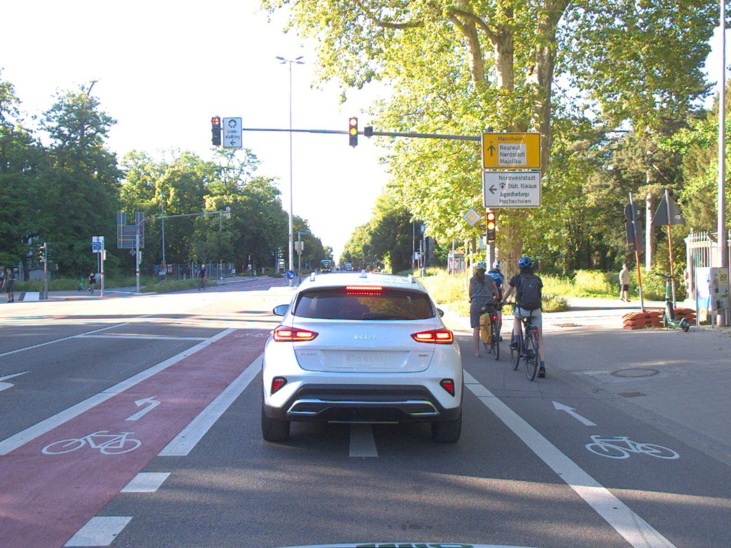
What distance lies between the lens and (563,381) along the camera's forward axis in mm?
10608

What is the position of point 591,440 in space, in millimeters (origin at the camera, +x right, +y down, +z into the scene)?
(2123, 1492, 6911)

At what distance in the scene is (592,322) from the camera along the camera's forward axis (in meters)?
19.3

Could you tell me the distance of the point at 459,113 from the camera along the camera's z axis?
2413 centimetres

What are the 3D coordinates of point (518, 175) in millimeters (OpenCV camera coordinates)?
(4636, -2846, 22316)

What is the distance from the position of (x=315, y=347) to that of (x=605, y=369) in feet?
22.3

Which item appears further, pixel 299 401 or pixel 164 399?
pixel 164 399

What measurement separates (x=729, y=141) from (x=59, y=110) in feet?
184

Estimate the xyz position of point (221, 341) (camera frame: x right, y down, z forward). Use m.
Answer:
(-3.01, 1.36, 15.53)

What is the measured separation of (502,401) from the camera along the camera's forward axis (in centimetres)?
890

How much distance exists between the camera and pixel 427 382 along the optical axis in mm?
6139

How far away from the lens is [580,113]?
25349 millimetres

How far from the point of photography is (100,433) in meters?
6.95

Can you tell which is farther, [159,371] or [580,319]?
[580,319]

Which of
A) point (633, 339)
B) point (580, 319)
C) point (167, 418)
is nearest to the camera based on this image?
point (167, 418)

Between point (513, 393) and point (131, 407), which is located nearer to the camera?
point (131, 407)

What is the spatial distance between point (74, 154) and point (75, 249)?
8366mm

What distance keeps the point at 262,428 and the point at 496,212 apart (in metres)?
20.5

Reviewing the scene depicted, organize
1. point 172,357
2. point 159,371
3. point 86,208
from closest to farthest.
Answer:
point 159,371 < point 172,357 < point 86,208

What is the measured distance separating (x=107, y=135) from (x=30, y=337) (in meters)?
55.5

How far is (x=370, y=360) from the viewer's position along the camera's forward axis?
19.9 ft

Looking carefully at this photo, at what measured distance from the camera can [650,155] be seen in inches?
2918

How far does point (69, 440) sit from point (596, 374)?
7721 millimetres
